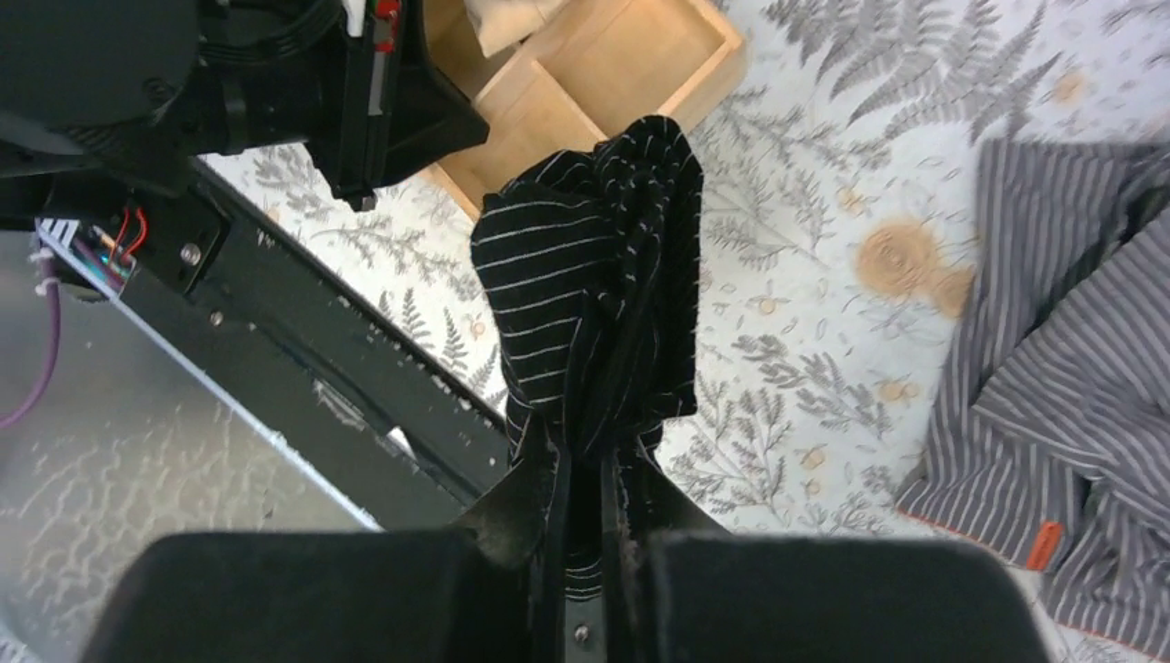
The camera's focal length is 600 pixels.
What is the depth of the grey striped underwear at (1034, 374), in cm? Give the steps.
True size: about 23.4 cm
Edge pixels: (1034, 144), (1034, 568)
Size in pixels = 568 - 144 = 424 px
Depth = focal length * true size / size in pixels = 600 * 23.4 / 424 = 33.1 cm
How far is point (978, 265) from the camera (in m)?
0.338
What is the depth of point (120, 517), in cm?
49.0
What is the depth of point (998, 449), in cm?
34.0
